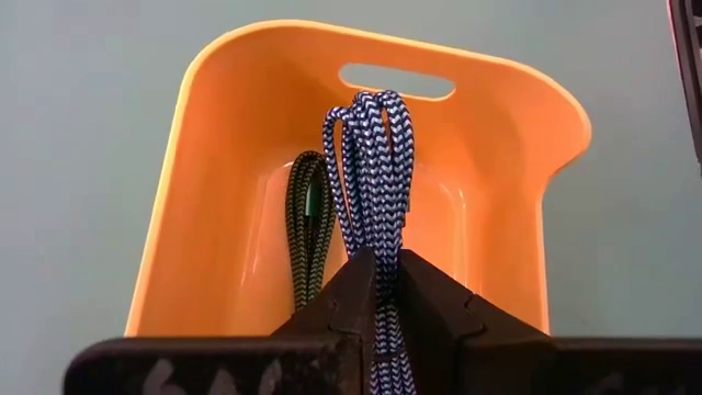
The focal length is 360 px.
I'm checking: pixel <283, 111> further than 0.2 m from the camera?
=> Nope
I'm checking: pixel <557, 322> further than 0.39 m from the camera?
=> Nope
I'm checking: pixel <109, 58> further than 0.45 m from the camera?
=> Nope
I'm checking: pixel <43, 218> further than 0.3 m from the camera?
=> Nope
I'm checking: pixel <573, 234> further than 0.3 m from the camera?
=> Nope
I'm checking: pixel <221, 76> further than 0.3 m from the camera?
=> Nope
